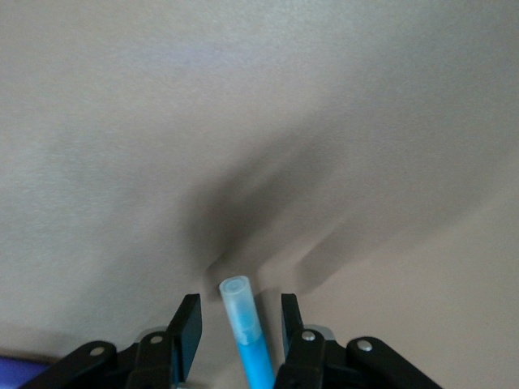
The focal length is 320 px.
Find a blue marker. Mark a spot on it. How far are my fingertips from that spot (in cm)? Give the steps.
Where the fingertips would meet: at (240, 309), depth ~ 16.4 cm
Blue marker: at (235, 289), depth ~ 15.8 cm
Ahead = object depth - fingertip depth = 15.8 - 16.4 = -0.6 cm
Right of the fingertips ~ -0.2 cm
Down from the fingertips ~ -1.2 cm
Total distance = sqrt(ahead**2 + right**2 + down**2) = sqrt((-0.6)**2 + (-0.2)**2 + (-1.2)**2) = 1.4 cm
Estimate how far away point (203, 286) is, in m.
0.167
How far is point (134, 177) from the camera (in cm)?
14.4
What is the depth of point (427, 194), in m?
0.160
